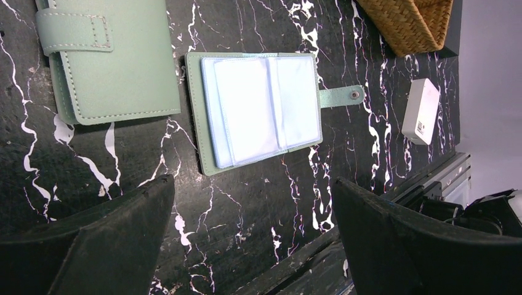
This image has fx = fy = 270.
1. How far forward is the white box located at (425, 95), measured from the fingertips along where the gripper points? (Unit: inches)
10.9 inches.
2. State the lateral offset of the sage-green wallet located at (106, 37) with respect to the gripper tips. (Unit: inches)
Left 3.4 inches.
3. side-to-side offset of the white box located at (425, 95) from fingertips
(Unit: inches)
Right 11.4 inches.
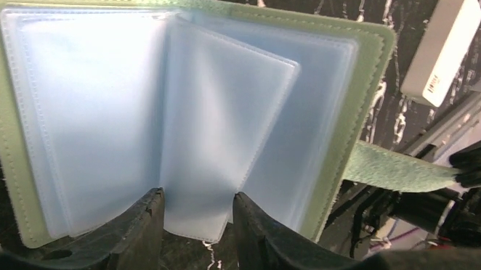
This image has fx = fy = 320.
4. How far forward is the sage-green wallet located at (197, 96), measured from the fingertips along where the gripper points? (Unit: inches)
0.8 inches.
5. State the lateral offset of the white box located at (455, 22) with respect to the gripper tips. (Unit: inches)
Right 9.7 inches.
